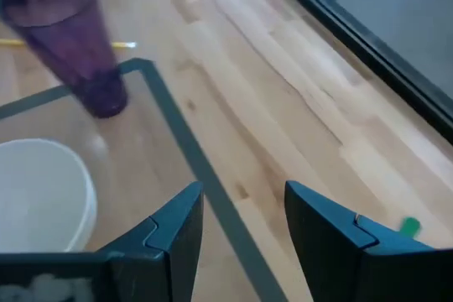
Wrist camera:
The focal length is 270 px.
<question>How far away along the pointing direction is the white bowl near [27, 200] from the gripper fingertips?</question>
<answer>0.166 m</answer>
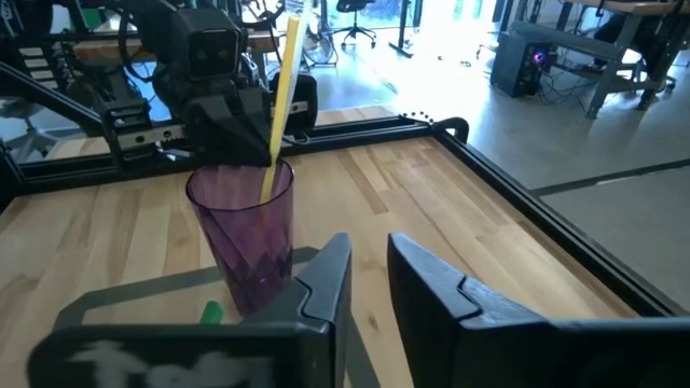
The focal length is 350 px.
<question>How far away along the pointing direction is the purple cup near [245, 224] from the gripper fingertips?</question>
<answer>0.153 m</answer>
